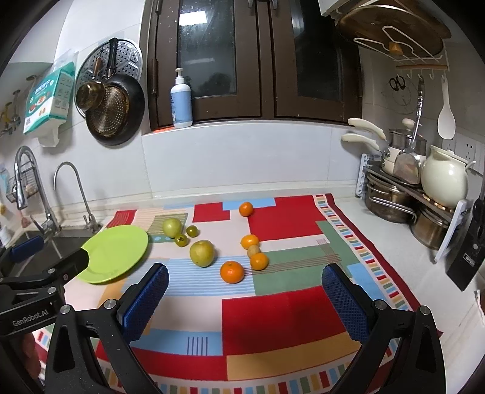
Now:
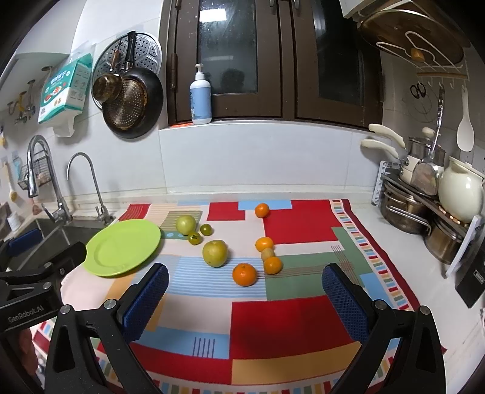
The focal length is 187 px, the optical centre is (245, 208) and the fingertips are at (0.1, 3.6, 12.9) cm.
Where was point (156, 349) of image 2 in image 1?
[151, 350]
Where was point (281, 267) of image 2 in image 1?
[267, 263]
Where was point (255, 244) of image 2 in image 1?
[240, 242]
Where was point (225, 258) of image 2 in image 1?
[212, 258]
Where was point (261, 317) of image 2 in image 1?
[251, 312]
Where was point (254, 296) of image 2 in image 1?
[242, 293]
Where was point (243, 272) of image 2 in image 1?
[231, 270]
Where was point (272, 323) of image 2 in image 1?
[262, 318]
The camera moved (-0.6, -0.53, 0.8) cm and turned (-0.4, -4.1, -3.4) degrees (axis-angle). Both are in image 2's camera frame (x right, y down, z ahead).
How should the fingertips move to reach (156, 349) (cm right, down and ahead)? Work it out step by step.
Same point in image 1: (151, 350)
Lens distortion: large, but it has little effect on this depth
Without the rotation = (151, 350) rotated by (0.4, 4.1, 3.4) degrees = (160, 338)
Parallax in y = 338 - 349 = -11 px
Pixels from centre = 338 - 208 = 130 px
Depth = (focal length * move down - pixels from centre * move ahead) / parallax = (187 * (-0.53) - 130 * 0.8) / (-11) = (-99.11 - 104) / (-11) = -203.11 / (-11) = 18.5 cm
Right of the camera ≈ -12.4 cm
Down from the camera ≈ 19.8 cm
From the fingertips = (right, down, depth) - fingertips = (-12.4, 19.8, 18.5) - (0.1, 3.6, 12.9) = (-12.5, 16.2, 5.6) cm
Between the fingers? no
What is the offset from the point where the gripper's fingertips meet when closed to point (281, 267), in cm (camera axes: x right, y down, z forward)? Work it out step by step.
Same point in image 1: (267, 263)
Lens distortion: small
Without the rotation = (267, 263) rotated by (0.4, 4.1, 3.4) degrees = (277, 264)
Parallax in x = 277 - 281 = -4 px, too small to triangulate
Depth by eye ≈ 32.6 cm
Right of the camera ≈ 6.6 cm
Down from the camera ≈ 10.8 cm
From the fingertips = (right, down, depth) - fingertips = (6.6, 10.8, 32.6) - (0.1, 3.6, 12.9) = (6.5, 7.2, 19.7) cm
Between the fingers? no
